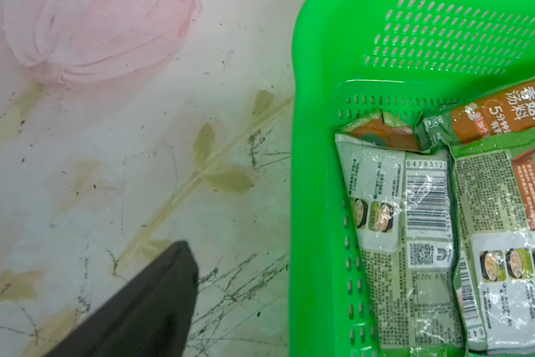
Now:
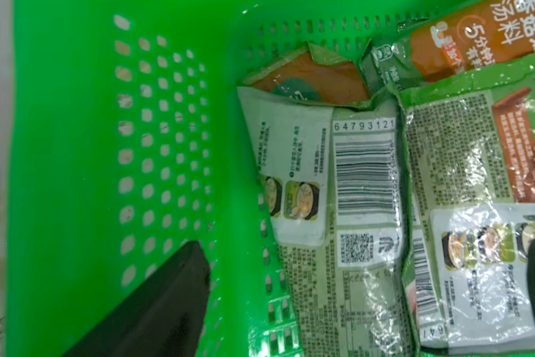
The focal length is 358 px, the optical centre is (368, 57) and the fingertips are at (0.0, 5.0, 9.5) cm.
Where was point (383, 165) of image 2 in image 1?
[439, 194]
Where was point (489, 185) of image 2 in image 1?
[512, 216]
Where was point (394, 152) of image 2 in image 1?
[446, 186]
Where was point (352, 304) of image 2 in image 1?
[419, 298]
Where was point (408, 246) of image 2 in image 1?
[456, 259]
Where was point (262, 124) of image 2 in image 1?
[354, 161]
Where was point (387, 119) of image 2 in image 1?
[442, 161]
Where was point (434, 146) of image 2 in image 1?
[472, 187]
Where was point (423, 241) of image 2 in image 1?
[465, 260]
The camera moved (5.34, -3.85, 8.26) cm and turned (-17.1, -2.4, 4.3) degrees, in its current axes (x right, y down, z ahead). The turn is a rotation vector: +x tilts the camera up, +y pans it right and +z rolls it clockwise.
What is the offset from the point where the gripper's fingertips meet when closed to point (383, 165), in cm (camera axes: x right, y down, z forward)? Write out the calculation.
Same point in image 1: (439, 194)
Lens distortion: small
Corrected for the turn = (439, 194) rotated by (17.1, 2.4, -4.3) degrees = (456, 76)
Shift in y = 76 - 165 = -89 px
Pixels from centre = 76 - 57 = 19 px
Depth = (focal length * move down - pixels from centre * move ahead) / shift = (358 * (-3.85) - 19 * 8.26) / (-89) = (-1378.3 - 156.94) / (-89) = -1535.24 / (-89) = 17.2 cm
Right of the camera: about 0.8 cm
Down from the camera: about 4.9 cm
From the fingertips = (right, down, depth) - fingertips = (0.8, 4.9, 17.2) - (0.0, 5.0, 9.5) = (0.8, -0.1, 7.7) cm
If I closed now, would that point be between the fingertips? no
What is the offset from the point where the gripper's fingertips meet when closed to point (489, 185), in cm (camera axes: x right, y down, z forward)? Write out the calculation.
Same point in image 1: (512, 216)
Lens distortion: small
Corrected for the turn = (512, 216) rotated by (17.1, 2.4, -4.3) degrees = (525, 91)
Shift in y = 91 - 185 = -94 px
Pixels from centre = 91 - 57 = 34 px
Depth = (focal length * move down - pixels from centre * move ahead) / shift = (358 * (-3.85) - 34 * 8.26) / (-94) = (-1378.3 - 280.84) / (-94) = -1659.14 / (-94) = 17.7 cm
Right of the camera: about 6.0 cm
Down from the camera: about 5.9 cm
From the fingertips = (right, down, depth) - fingertips = (6.0, 5.9, 17.7) - (0.0, 5.0, 9.5) = (6.0, 0.9, 8.2) cm
If I closed now, would that point be between the fingertips? no
